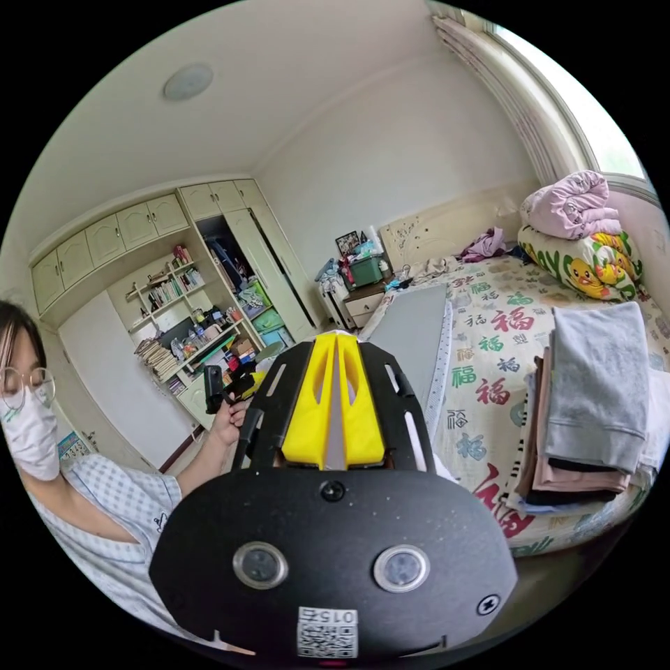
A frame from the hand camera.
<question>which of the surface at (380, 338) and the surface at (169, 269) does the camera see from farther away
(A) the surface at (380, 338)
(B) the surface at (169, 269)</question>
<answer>B</answer>
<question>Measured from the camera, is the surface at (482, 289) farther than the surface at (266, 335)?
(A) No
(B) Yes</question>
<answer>A</answer>
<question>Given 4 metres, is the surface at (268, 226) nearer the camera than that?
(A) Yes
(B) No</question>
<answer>A</answer>
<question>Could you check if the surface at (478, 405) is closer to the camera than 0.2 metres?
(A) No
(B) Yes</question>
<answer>A</answer>
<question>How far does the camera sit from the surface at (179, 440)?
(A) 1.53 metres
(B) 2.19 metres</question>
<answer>B</answer>
